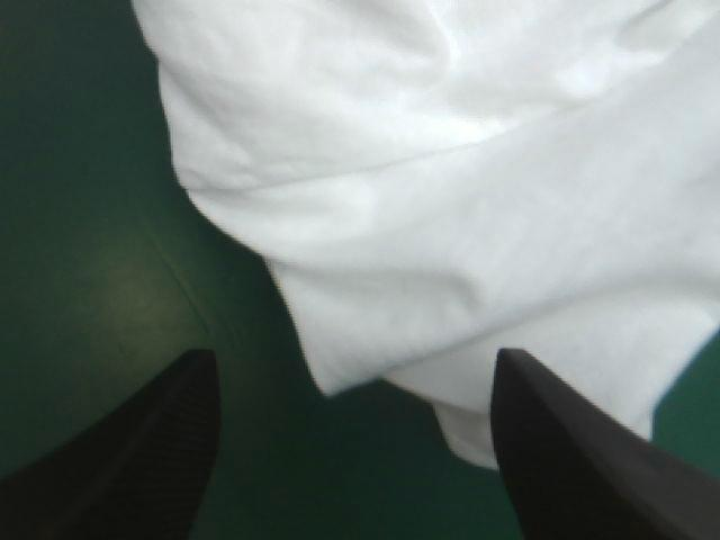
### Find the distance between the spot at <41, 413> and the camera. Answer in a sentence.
The spot at <41, 413> lies at roughly 0.159 meters from the camera.

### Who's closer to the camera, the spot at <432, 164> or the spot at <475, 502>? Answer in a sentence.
Between the spot at <475, 502> and the spot at <432, 164>, the nearer to the camera turns out to be the spot at <432, 164>.

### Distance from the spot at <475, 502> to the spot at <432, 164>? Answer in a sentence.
The distance of the spot at <432, 164> from the spot at <475, 502> is about 0.105 meters.

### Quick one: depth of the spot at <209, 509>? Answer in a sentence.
From the viewpoint of this photo, the spot at <209, 509> is 0.167 meters away.

